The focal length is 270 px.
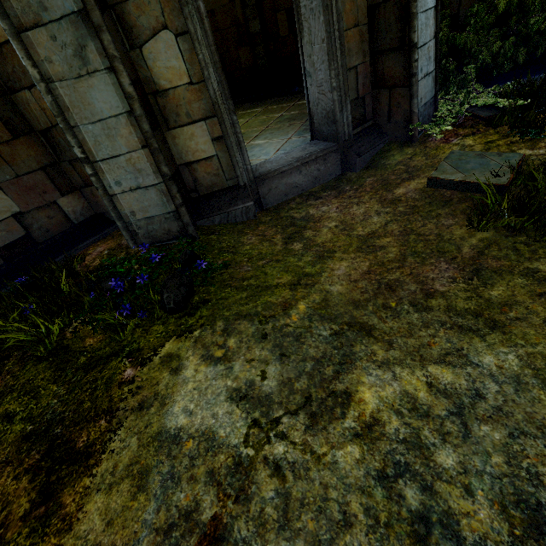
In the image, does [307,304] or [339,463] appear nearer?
[339,463]

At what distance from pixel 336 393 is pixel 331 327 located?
1.94 ft

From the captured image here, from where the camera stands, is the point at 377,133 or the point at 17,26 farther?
the point at 377,133

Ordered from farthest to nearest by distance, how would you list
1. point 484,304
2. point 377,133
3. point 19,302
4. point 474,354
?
point 377,133 > point 19,302 > point 484,304 > point 474,354

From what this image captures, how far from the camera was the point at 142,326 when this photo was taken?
106 inches

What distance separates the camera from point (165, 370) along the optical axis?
7.36 feet

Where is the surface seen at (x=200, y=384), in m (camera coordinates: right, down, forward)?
(-0.55, 0.85, 2.08)

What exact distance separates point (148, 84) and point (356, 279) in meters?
3.46

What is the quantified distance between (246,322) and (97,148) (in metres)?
2.71

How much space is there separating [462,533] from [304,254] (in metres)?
2.51

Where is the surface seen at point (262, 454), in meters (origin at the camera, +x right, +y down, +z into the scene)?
(-0.06, 1.09, 1.64)

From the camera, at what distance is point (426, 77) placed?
4297 mm

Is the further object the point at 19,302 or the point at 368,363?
the point at 19,302

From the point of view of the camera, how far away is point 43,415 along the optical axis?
7.20 ft

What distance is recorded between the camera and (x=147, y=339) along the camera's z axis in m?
2.55

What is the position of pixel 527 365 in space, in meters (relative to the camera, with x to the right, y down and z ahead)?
(1.69, 0.62, 1.81)

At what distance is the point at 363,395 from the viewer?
183 cm

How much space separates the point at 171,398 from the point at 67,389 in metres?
1.03

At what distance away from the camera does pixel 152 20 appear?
3.08 metres

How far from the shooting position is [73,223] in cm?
448

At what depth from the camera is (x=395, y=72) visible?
13.8ft

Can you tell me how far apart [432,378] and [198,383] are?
66.7 inches

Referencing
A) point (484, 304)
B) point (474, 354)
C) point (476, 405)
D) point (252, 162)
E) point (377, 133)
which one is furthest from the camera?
point (252, 162)
